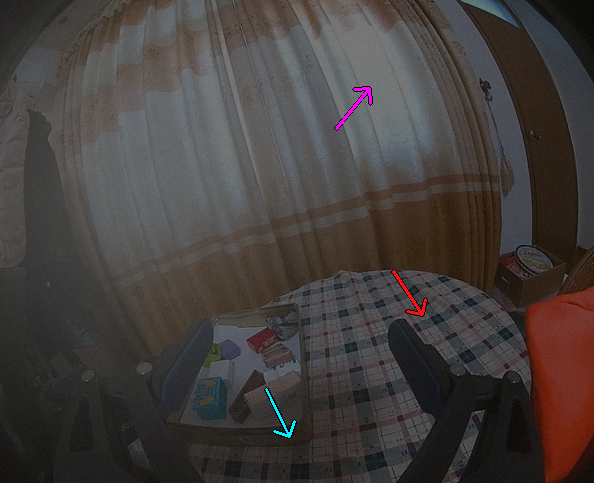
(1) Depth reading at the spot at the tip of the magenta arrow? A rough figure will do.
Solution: About 63 cm.
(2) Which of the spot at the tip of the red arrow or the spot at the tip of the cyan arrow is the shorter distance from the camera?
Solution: The spot at the tip of the cyan arrow.
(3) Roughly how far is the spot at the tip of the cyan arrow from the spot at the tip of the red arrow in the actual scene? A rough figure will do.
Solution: About 31 cm.
